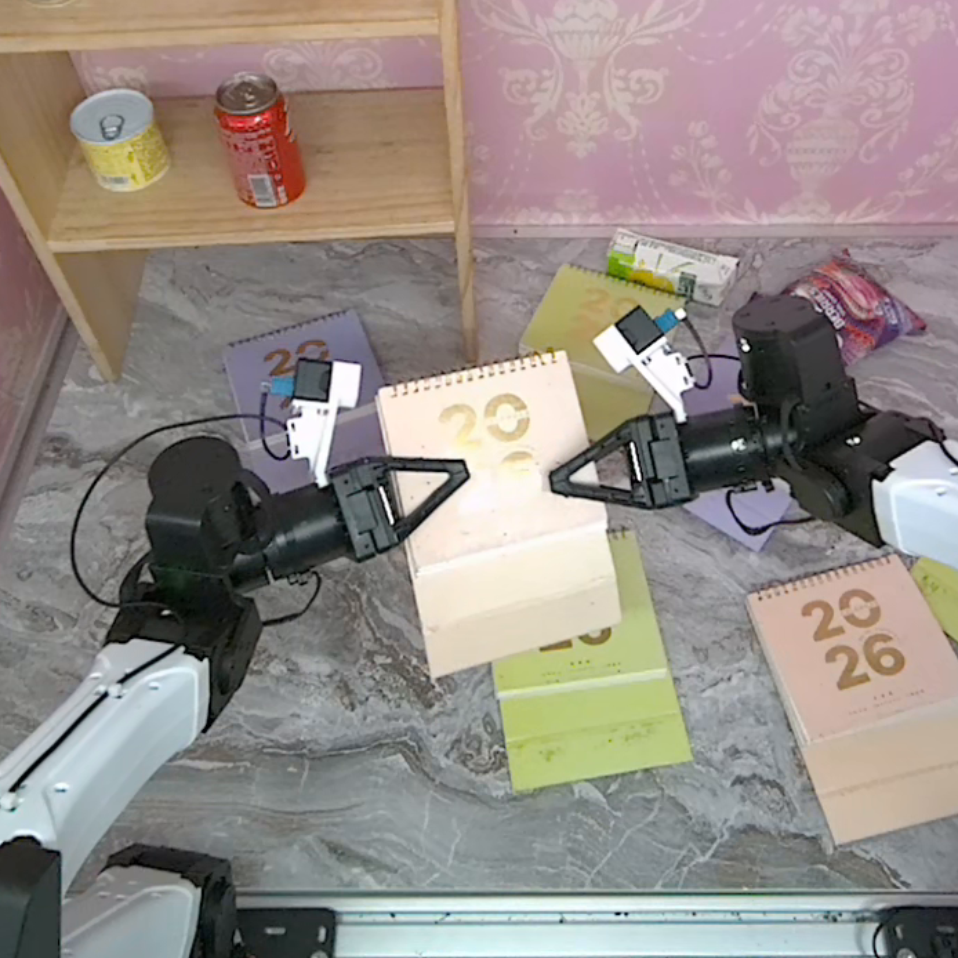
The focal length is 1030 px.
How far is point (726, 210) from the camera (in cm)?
125.0
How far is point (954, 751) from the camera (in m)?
0.853
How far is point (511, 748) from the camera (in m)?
0.851
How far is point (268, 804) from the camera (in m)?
0.830
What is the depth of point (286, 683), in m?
0.893
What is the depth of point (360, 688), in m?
0.886
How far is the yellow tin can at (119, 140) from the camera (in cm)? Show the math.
Edges: (119, 87), (119, 192)
Real span ≈ 9.9 cm
Span in pixels = 192 - 87 = 105 px
Distance from the camera = focal length · real span / span in pixels = 1030 · 9.9 / 105 = 97.1 cm
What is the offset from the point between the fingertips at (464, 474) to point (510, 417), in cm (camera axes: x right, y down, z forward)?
3.4, -4.2, 0.8
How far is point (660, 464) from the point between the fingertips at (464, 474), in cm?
15.0
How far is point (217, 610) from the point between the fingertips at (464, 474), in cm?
20.1
